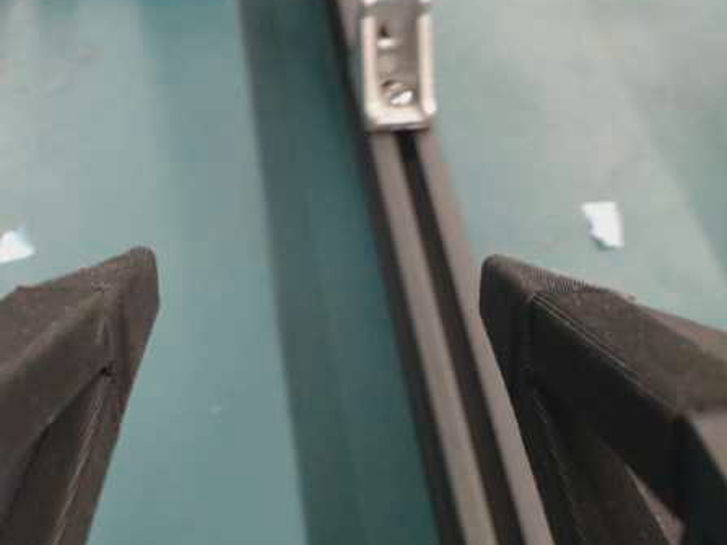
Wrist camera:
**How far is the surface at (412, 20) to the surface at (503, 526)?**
144 mm

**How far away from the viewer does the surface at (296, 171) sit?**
325 mm

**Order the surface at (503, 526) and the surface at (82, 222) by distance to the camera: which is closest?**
The surface at (503, 526)

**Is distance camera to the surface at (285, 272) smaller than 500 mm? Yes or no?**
Yes

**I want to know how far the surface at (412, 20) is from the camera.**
293 mm

